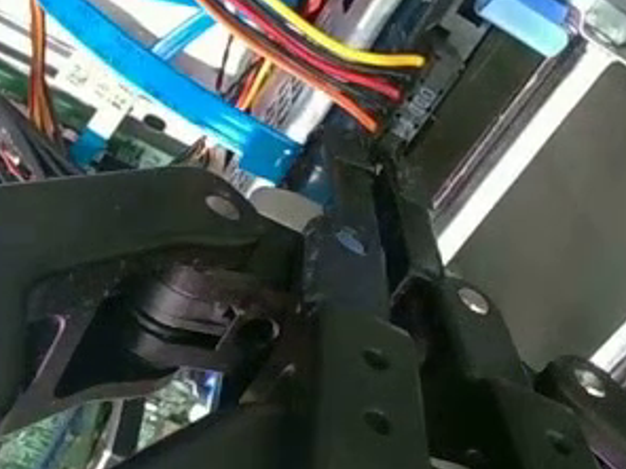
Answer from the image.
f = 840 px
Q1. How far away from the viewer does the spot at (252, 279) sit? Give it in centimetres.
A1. 11.3 centimetres

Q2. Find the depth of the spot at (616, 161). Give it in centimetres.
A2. 23.9 centimetres

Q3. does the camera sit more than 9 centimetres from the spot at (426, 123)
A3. yes

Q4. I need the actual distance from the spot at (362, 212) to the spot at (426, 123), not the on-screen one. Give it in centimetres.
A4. 3.9 centimetres

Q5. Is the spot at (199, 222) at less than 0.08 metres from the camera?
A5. no

